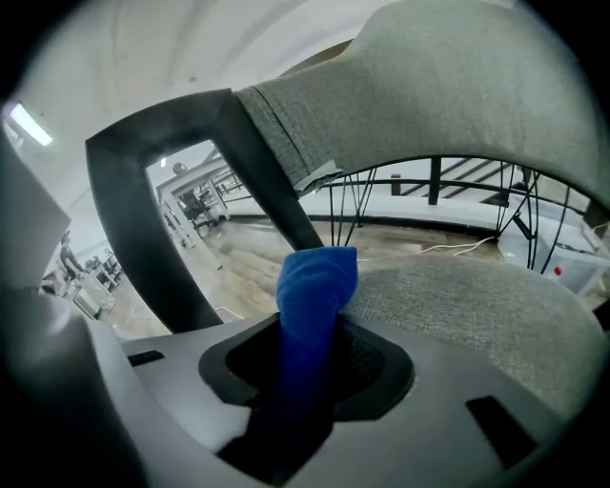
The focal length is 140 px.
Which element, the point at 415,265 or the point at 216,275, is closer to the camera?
the point at 415,265

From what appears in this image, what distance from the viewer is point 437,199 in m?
0.68

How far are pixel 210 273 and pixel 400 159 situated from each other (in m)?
1.37

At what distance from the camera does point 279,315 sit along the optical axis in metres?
0.10

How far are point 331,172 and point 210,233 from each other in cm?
236.1

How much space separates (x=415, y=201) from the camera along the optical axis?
0.81 meters

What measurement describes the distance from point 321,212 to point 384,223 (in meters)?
0.48

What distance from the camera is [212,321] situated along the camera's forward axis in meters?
0.10

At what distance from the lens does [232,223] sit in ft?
6.33

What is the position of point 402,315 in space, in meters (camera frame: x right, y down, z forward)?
(0.075, 0.056, 0.094)

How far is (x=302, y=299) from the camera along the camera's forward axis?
3.80 inches

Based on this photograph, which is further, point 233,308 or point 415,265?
point 233,308

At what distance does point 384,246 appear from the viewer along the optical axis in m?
0.74

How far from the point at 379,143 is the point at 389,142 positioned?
13 millimetres

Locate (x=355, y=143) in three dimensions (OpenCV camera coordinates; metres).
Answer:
(0.051, -0.106, 0.131)

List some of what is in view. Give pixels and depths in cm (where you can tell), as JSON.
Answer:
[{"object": "cloth", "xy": [314, 285], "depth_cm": 10.1}, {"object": "seat", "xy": [466, 295]}]

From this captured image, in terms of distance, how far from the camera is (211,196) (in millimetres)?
2013

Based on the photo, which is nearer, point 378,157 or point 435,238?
point 378,157
